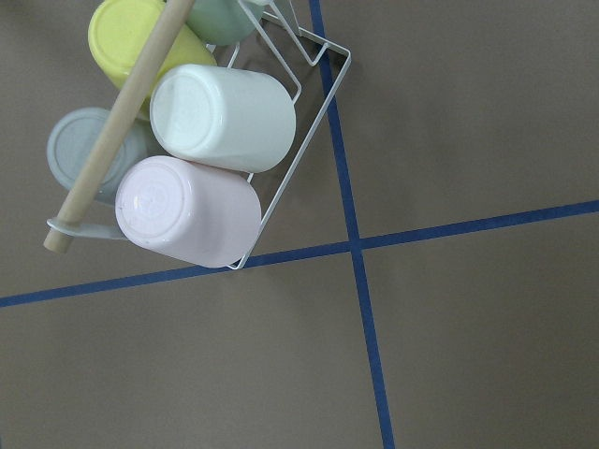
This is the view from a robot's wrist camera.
Of the point at (128, 81) and the cup rack near (294, 166), the one with the larger depth is the cup rack near (294, 166).
Of the point at (36, 262) and the point at (143, 193), the one with the larger depth is the point at (36, 262).
Of the point at (475, 276) and the point at (131, 97), the one with the larger depth is the point at (475, 276).
Of the point at (1, 320) and the point at (332, 416), the one with the larger depth is the point at (1, 320).
distance from the point at (475, 276) to the cup rack near (294, 166) is roughly nineteen centimetres
